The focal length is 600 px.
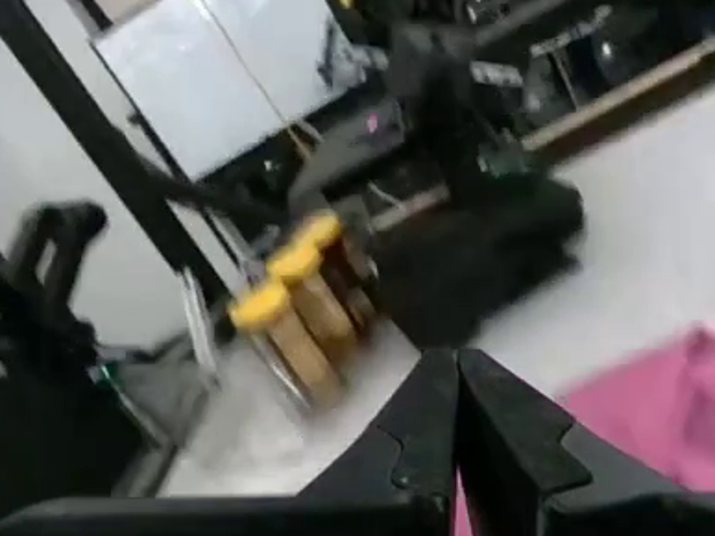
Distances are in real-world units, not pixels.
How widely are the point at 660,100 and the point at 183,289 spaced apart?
24.53 inches

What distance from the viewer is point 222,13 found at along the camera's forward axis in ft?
10.157

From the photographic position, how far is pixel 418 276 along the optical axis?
0.482 m

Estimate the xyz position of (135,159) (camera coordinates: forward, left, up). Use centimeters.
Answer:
(73.5, 26.2, 12.8)

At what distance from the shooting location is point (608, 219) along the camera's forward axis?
20.64 inches

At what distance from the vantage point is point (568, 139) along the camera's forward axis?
2.367ft

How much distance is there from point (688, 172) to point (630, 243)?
0.111m

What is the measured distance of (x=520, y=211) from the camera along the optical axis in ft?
1.531

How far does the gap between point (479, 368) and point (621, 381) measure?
23.9 cm

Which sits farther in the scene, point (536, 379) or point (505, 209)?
point (505, 209)

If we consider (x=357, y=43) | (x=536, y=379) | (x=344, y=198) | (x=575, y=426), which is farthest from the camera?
(x=344, y=198)

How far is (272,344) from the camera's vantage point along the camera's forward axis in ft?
1.556

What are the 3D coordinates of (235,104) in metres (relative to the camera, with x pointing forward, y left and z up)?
(3.226, 0.634, 0.859)

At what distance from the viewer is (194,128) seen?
3.303 metres

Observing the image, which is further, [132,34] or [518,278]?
[132,34]

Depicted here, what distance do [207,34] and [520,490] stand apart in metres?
3.391

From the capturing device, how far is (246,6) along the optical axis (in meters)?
3.073

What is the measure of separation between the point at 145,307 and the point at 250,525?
11.228 feet

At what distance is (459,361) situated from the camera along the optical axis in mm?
97

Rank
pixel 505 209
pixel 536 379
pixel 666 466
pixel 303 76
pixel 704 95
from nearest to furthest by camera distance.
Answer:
pixel 666 466 → pixel 536 379 → pixel 505 209 → pixel 704 95 → pixel 303 76

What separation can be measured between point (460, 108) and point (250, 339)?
264 millimetres

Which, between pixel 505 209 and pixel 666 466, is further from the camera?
pixel 505 209

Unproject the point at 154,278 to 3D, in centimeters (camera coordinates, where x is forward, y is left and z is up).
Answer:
(322.6, 105.4, -5.5)
